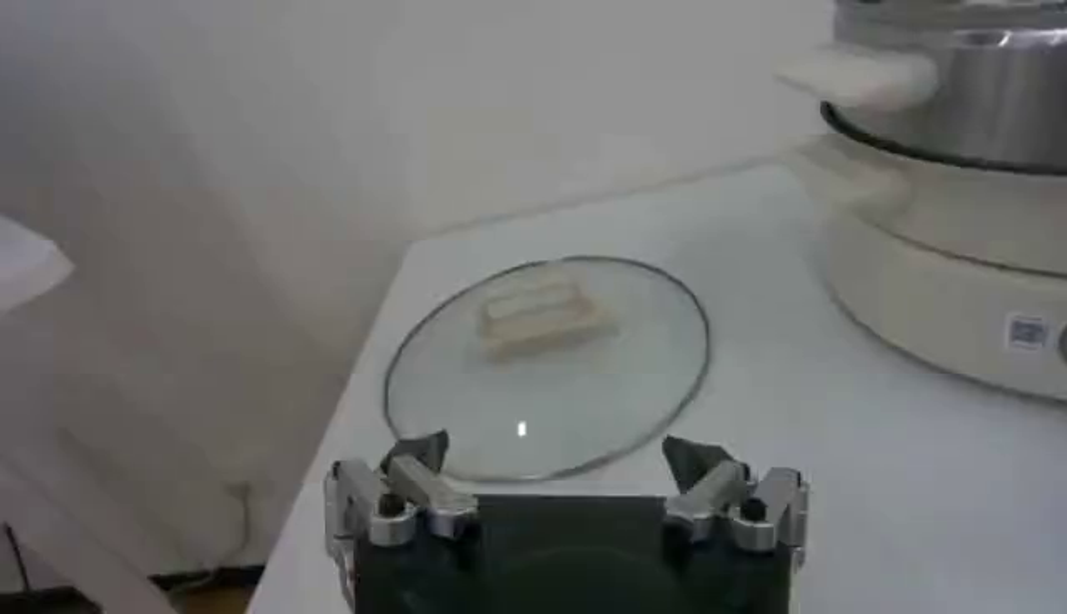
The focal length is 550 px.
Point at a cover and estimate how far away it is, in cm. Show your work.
Pixel: (549, 361)
Opposite edges: (384, 392), (708, 348)
Apparent size = sqrt((708 - 384)^2 + (392 - 348)^2) = 327 px
Physical size ≈ 27.6 cm
Distance = focal length * physical size / apparent size = 550 * 27.6 / 327 = 46.4 cm
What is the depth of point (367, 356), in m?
0.55
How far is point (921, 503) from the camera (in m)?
0.29
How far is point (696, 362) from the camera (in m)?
0.42
